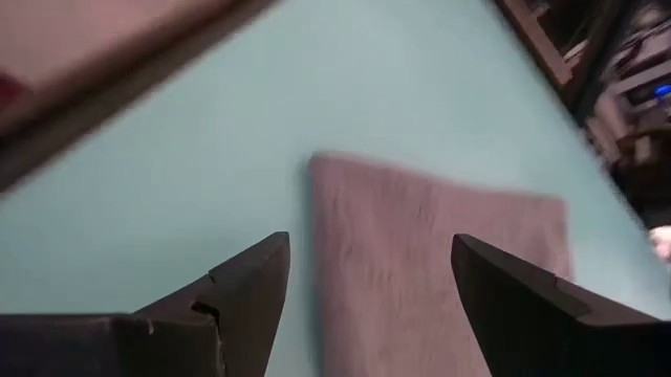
Query: How far forward must the end effector still travel before its fingertips draw even with the towel located at column 409, row 288 in centimetres?
Result: Roughly 4 cm ahead of the tips.
Query: Please give the horizontal and the vertical move that line up the jaws with the towel located at column 409, row 288. Report lengths in centimetres.
Result: Shift it 2 cm right and 5 cm down.
